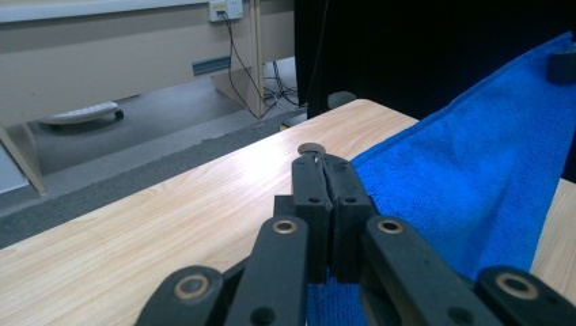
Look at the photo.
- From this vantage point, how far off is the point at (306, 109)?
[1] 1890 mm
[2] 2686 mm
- 1
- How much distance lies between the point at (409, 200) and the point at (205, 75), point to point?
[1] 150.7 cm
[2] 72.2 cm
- 1
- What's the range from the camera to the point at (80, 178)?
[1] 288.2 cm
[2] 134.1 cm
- 2
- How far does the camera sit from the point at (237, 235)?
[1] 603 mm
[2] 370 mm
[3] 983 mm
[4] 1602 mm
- 2
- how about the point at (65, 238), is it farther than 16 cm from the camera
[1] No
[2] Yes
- 2
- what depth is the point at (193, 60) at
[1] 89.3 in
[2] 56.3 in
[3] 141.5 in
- 2
